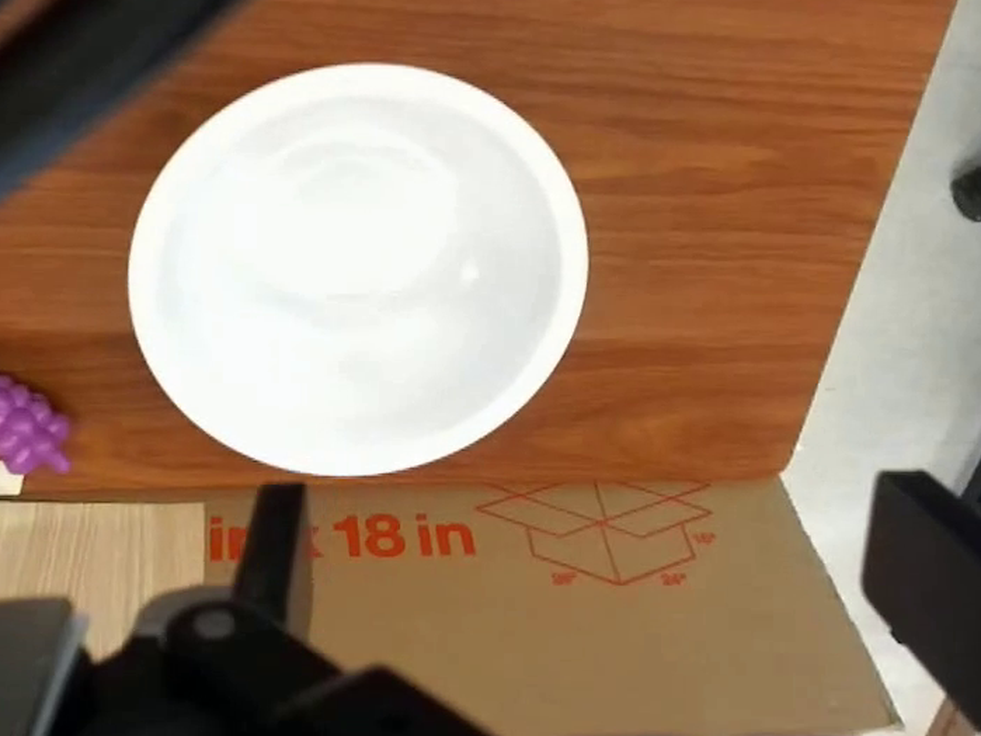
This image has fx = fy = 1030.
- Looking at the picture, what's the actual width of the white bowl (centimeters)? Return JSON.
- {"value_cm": 20.6}
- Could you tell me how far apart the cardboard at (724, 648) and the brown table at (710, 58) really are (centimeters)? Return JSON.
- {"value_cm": 31.3}
